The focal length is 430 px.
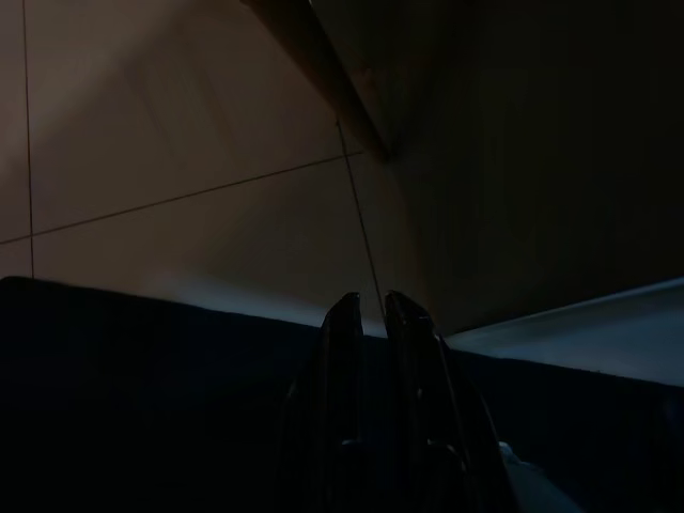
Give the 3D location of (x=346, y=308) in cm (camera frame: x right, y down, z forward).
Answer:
(0.1, 1.2, 10.3)

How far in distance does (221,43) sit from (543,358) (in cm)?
77.4

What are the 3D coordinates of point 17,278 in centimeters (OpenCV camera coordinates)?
(-57.7, 3.5, 75.4)

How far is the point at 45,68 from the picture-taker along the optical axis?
2.700ft

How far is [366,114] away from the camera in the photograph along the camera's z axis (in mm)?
556

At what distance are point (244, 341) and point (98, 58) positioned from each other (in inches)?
24.47

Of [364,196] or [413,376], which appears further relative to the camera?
[364,196]

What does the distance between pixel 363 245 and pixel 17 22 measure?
826 millimetres

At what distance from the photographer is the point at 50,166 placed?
31.07 inches

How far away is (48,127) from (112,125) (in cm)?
12.9

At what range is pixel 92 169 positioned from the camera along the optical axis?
782 mm

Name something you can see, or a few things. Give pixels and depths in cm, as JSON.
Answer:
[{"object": "floor", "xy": [181, 151], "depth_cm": 77.5}]

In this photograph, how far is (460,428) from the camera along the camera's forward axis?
0.07 metres

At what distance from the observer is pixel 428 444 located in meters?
0.07

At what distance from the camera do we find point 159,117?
790 mm

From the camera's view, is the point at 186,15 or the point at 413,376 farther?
the point at 186,15

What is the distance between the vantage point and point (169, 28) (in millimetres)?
822
